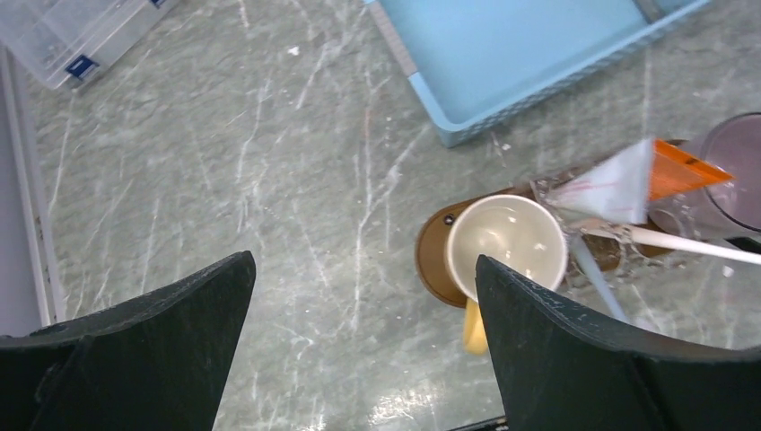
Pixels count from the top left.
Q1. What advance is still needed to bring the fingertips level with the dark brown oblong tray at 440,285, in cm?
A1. 10.3 cm.

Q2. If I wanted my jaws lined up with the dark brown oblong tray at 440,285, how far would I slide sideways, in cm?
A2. Right: 6.3 cm.

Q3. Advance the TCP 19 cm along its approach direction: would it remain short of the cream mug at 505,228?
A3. No.

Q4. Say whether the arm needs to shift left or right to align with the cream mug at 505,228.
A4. Right.

